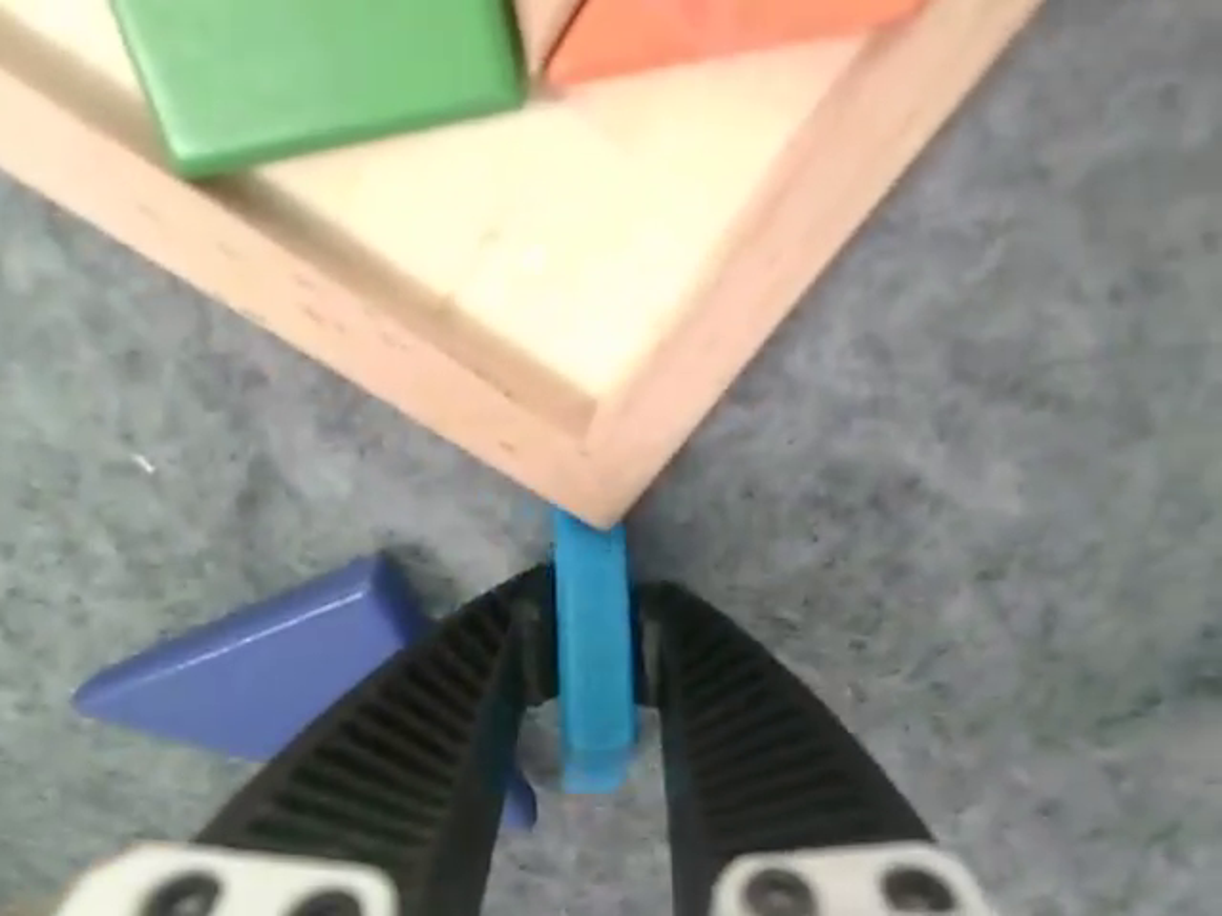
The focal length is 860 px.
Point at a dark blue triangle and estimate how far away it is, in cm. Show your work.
Pixel: (258, 659)
Edge pixels: (142, 731), (421, 613)
Size in pixels = √((421 − 142)² + (731 − 613)²) = 303 px
True size ≈ 4.3 cm
Distance from the camera = focal length × true size / size in pixels = 860 × 4.3 / 303 = 12.2 cm
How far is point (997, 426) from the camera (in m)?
0.108
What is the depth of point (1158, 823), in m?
0.136
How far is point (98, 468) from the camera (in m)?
0.112
